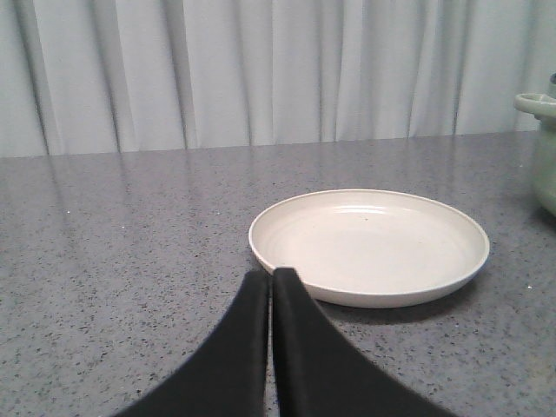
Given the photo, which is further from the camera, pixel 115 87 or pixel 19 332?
pixel 115 87

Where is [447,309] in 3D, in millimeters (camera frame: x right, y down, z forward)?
(128, 84, 308)

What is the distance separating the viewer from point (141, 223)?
1.593ft

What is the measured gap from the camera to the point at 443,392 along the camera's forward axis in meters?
0.241

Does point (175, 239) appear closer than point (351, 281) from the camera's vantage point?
No

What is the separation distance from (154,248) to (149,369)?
6.57 inches

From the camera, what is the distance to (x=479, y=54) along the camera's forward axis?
73.6cm

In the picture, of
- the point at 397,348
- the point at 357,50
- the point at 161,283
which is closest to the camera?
the point at 397,348

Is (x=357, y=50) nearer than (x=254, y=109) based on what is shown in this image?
Yes

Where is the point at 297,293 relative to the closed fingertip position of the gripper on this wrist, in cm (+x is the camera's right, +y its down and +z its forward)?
(0.7, -0.6, -2.0)

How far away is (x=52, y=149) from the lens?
0.807m

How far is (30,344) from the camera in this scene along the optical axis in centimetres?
30.1

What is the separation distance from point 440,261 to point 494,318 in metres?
0.066

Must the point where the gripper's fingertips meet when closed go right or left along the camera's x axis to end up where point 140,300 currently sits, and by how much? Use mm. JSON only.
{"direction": "left", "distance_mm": 100}

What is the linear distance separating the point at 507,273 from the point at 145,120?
62.7 centimetres

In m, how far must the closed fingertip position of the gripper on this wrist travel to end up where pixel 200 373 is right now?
0.052

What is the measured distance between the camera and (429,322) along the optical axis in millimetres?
296

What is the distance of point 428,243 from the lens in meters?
0.385

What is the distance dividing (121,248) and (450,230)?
312 millimetres

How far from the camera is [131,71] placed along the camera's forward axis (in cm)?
74.5

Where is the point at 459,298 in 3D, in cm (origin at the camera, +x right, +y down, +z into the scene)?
(14.1, 7.9, 32.0)

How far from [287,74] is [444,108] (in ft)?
0.950

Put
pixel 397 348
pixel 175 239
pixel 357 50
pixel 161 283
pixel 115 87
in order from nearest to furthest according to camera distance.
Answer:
pixel 397 348, pixel 161 283, pixel 175 239, pixel 357 50, pixel 115 87

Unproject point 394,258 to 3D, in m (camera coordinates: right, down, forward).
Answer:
(0.108, 0.057, 0.367)

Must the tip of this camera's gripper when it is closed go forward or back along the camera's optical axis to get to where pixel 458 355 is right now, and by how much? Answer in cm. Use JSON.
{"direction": "forward", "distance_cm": 14.5}

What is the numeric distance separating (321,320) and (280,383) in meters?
0.017

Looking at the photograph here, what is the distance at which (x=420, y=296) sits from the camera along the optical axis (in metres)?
0.288
